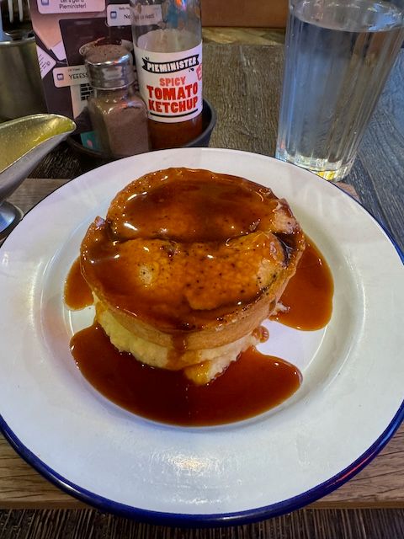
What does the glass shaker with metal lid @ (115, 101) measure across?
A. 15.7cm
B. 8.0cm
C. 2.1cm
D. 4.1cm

D

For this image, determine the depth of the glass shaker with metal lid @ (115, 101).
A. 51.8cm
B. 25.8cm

A

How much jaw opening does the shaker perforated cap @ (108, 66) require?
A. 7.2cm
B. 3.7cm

B

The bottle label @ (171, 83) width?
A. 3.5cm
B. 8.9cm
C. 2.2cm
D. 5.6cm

D

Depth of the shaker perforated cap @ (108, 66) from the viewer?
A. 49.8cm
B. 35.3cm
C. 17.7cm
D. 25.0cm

A

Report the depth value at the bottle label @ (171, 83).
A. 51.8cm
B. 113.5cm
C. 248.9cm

A

